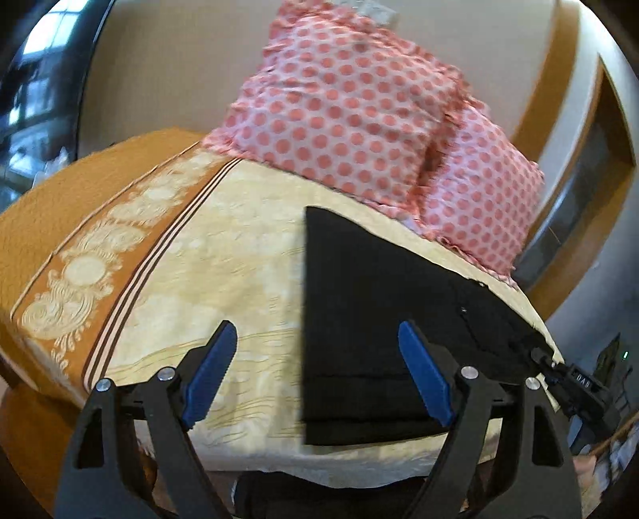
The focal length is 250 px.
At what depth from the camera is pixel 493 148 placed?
466 millimetres

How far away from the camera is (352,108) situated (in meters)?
0.436

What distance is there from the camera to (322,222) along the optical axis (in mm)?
314

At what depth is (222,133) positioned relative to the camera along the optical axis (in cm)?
48.0

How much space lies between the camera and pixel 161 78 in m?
0.430

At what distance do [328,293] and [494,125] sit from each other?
67.5 centimetres

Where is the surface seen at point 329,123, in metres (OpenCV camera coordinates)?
(0.022, -0.279, 0.444)

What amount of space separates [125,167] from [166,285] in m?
0.258

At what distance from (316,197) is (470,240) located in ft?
1.404

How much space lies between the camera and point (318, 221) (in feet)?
1.031

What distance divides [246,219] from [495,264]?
2.225 feet

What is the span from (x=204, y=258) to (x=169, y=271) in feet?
0.122

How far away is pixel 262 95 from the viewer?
421 millimetres

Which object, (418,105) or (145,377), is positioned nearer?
(145,377)

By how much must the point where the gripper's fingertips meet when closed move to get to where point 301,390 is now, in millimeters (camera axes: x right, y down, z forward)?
(-12, 53, 20)

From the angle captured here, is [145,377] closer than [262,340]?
Yes

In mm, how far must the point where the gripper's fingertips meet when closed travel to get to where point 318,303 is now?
73

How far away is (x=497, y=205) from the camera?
1.673ft

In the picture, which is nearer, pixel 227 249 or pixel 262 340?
pixel 262 340

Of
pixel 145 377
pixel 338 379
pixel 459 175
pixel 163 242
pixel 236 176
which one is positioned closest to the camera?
pixel 145 377

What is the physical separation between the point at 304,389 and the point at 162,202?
25.6 cm

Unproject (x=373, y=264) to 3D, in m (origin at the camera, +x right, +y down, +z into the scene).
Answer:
(0.063, 0.004, 0.277)

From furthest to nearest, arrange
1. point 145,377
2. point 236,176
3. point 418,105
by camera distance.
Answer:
point 418,105, point 236,176, point 145,377

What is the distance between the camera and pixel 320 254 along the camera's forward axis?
258mm

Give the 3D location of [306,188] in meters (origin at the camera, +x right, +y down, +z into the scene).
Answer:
(-0.024, -0.137, 0.448)

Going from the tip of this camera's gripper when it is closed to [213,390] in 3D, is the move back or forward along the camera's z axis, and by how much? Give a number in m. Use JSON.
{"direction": "back", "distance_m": 0.055}

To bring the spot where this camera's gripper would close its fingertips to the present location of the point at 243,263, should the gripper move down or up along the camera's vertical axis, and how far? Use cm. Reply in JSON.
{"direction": "up", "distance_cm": 3.3}
